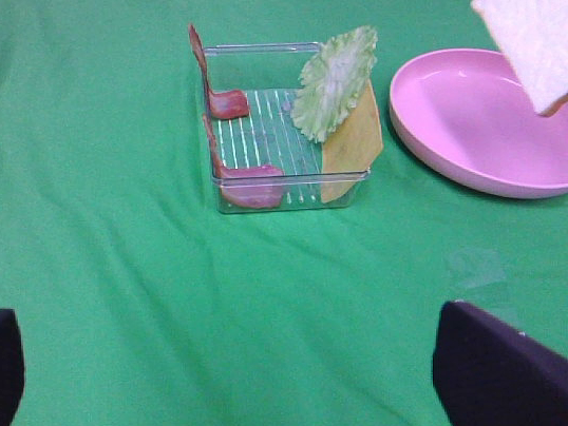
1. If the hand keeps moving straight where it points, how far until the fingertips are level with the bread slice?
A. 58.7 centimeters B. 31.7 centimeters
B. 31.7 centimeters
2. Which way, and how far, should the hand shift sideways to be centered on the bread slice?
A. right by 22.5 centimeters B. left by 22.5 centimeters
A. right by 22.5 centimeters
